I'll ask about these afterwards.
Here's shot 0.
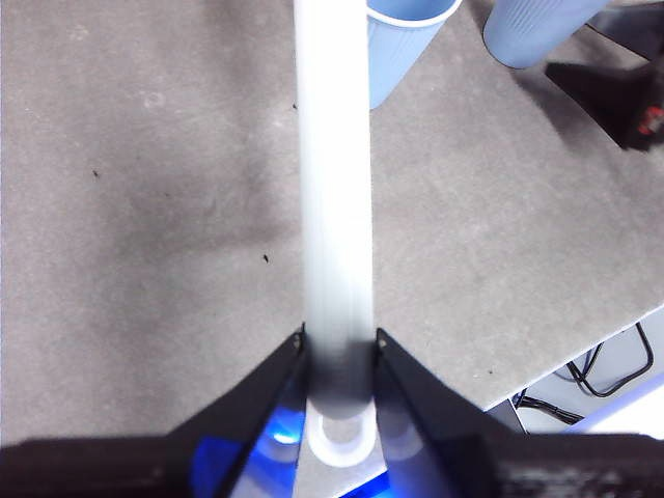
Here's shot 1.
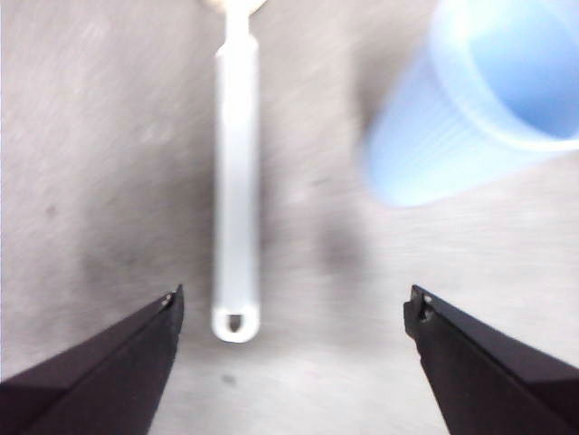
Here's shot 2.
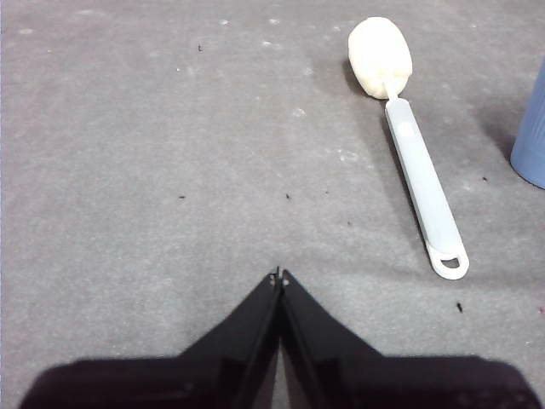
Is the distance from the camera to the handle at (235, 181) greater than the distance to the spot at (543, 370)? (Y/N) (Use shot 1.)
Y
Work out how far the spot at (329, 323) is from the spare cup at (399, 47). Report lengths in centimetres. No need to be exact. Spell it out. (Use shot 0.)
Twenty-two centimetres
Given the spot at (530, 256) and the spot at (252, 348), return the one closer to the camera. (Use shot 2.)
The spot at (252, 348)
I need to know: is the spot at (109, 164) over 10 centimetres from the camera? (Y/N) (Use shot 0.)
Y
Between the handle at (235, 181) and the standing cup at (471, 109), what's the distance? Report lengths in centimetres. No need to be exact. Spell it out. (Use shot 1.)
Thirteen centimetres
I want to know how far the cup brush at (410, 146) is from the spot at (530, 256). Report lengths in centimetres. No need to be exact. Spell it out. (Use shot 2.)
Ten centimetres
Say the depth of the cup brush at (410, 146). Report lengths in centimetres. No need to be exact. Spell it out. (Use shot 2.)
Twenty-eight centimetres
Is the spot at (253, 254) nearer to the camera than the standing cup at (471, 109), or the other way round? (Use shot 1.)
The standing cup at (471, 109)
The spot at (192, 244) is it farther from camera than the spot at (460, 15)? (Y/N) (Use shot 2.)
N
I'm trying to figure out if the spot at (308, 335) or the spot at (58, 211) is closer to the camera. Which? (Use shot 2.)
The spot at (308, 335)
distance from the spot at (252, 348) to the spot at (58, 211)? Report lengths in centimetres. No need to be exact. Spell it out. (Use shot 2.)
Twenty-two centimetres
